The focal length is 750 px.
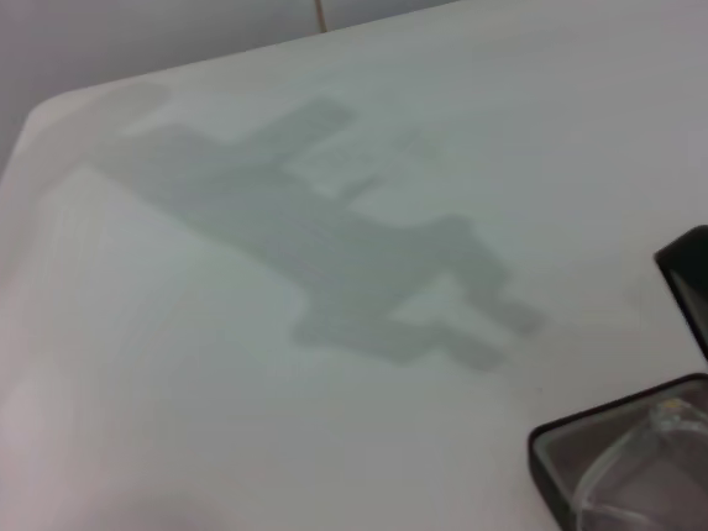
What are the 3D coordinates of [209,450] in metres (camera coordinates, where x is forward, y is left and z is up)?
(0.266, 0.051, -0.066)

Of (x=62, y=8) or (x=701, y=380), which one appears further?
(x=62, y=8)

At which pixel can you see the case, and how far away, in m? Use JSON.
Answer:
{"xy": [555, 461], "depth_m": 0.221}

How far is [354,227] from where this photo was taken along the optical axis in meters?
0.361

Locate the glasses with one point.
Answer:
[641,468]

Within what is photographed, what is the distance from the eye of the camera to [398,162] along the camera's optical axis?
403 millimetres

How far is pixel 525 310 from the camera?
293 mm

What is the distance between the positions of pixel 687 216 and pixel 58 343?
27.7 centimetres

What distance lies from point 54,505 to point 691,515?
203 mm

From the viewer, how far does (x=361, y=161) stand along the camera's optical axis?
0.412 meters

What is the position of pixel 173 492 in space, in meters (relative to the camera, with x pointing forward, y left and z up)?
(0.255, 0.061, -0.077)

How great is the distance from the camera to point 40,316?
349 mm

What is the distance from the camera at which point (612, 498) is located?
0.696ft

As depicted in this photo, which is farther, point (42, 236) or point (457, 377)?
point (42, 236)

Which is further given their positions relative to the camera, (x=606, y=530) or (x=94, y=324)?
(x=94, y=324)

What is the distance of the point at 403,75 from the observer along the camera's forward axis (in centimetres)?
48.8

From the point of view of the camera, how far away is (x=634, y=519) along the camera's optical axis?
8.20 inches

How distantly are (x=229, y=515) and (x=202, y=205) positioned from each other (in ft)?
0.659

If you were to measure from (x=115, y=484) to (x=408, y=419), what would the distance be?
0.104m
